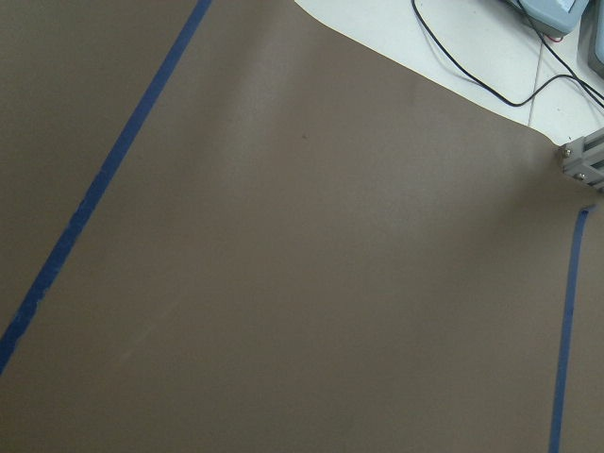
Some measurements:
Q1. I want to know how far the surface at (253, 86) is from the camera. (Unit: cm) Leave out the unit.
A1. 33.1

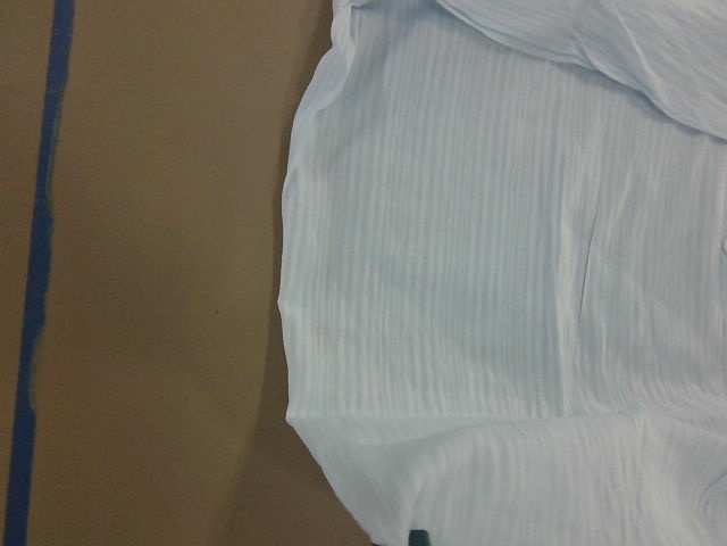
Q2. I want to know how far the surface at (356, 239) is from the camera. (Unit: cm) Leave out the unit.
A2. 26.7

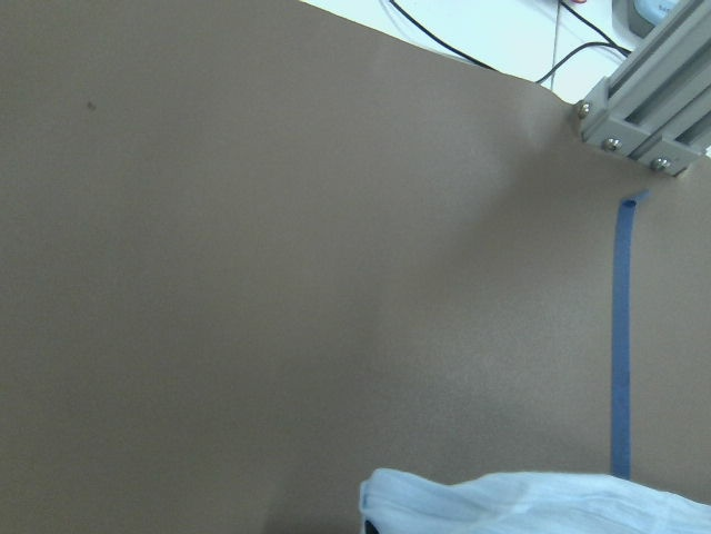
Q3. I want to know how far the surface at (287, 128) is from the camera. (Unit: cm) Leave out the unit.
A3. 25.9

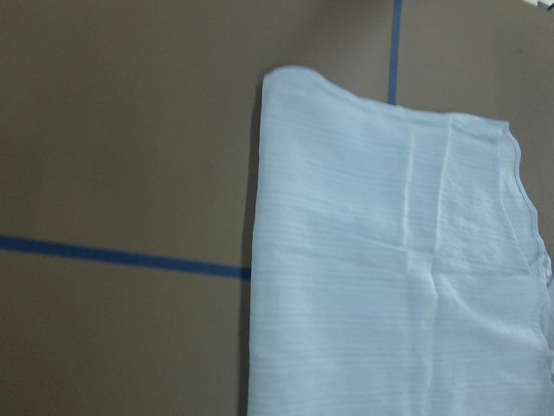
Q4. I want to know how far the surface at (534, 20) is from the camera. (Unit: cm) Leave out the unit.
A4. 49.6

